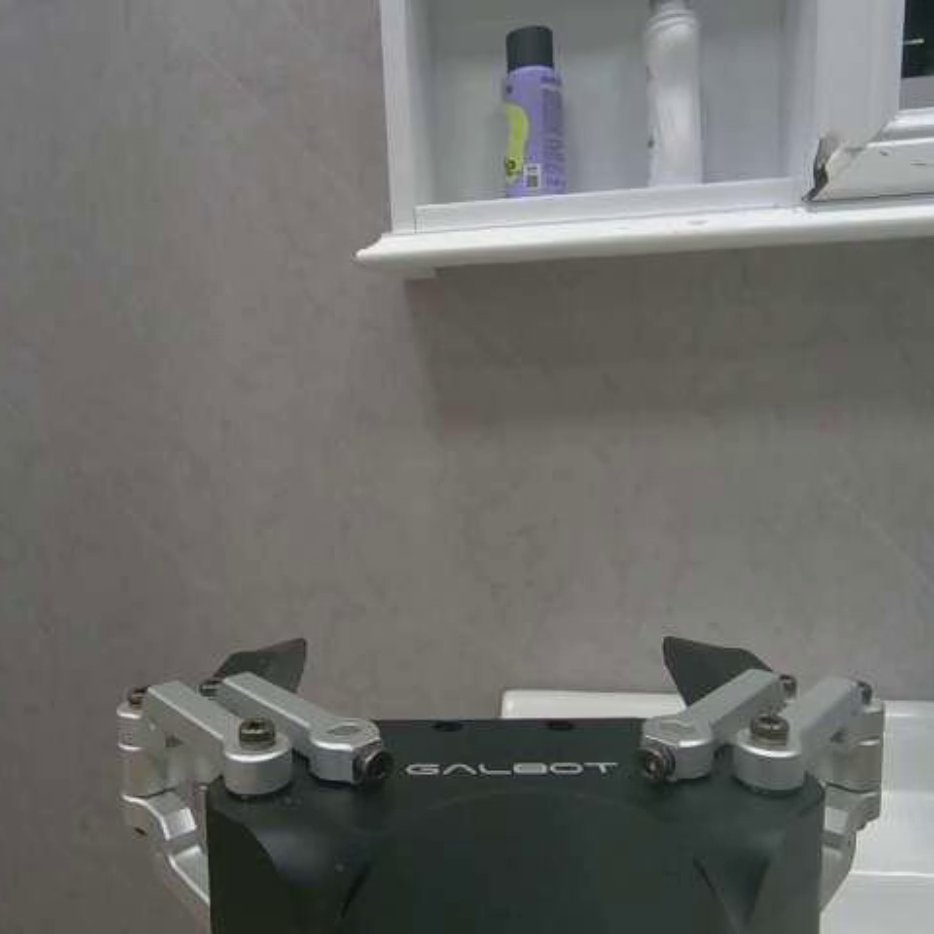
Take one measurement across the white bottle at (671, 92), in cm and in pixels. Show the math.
Physical size ≈ 3.6 cm
Edge pixels: (647, 93), (700, 92)
Size in the image = √((700 − 647)² + (93 − 92)²) = 53 px
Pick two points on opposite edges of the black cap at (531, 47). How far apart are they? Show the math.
Physical size ≈ 3.3 cm
Edge pixels: (506, 50), (552, 45)
Size in the image = √((552 − 506)² + (50 − 45)²) = 46 px
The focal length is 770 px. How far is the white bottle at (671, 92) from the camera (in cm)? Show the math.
Distance from the camera = focal length × physical size / size in the image = 770 × 3.6 / 53 = 52.3 cm
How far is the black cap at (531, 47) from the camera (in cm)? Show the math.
Distance from the camera = focal length × physical size / size in the image = 770 × 3.3 / 46 = 55.2 cm
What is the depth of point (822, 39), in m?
0.465
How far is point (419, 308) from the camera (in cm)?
65.3
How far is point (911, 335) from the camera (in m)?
0.587
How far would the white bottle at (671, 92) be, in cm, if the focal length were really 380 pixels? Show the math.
Distance from the camera = focal length × physical size / size in the image = 380 × 3.6 / 53 = 25.8 cm
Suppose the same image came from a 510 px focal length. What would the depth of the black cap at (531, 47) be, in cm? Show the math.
Distance from the camera = focal length × physical size / size in the image = 510 × 3.3 / 46 = 36.6 cm
